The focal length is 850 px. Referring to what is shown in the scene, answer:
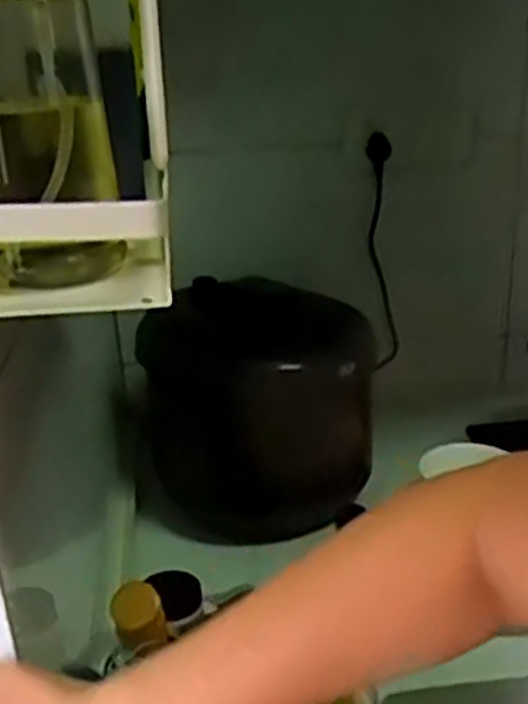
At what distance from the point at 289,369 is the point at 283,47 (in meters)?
0.407

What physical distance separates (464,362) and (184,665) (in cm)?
108.5

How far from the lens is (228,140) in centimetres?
120.0

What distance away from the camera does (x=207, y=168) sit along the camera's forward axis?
1.245 meters

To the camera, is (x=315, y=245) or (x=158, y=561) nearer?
(x=158, y=561)

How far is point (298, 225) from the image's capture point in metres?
1.246

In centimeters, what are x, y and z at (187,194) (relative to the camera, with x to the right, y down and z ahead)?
(-11.1, -22.9, 127.5)

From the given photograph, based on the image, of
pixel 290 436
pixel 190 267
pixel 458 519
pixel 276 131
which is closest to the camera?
pixel 458 519

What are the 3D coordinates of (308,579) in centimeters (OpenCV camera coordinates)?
(2.0, 10.3, 38.0)

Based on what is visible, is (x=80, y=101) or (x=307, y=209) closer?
(x=80, y=101)

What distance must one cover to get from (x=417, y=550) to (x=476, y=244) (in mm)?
983

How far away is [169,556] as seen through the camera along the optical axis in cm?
101.1

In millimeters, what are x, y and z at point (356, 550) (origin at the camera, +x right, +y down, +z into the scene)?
(42, 90, 379)

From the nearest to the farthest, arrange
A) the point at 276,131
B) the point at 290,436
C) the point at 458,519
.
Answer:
1. the point at 458,519
2. the point at 290,436
3. the point at 276,131

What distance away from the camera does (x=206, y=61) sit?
119.9 cm

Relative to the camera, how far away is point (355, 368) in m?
0.991

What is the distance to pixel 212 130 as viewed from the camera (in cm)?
120.1

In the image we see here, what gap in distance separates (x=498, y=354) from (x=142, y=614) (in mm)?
962

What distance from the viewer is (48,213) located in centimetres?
36.0

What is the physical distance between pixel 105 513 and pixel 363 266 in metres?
0.512

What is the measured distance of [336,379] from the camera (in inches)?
38.57

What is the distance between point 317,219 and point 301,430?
38.0 cm

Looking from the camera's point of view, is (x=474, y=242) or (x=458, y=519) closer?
(x=458, y=519)
